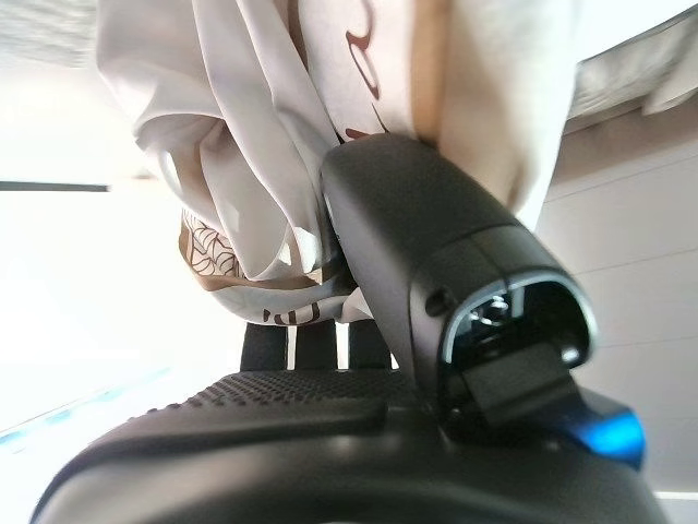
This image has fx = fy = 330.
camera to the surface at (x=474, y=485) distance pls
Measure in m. 0.040m
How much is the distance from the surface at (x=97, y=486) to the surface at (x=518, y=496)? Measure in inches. 2.2in
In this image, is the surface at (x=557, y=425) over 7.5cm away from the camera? no
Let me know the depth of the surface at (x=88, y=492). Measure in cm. 4.5cm
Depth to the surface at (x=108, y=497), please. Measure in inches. 1.7in
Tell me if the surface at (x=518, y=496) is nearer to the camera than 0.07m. yes
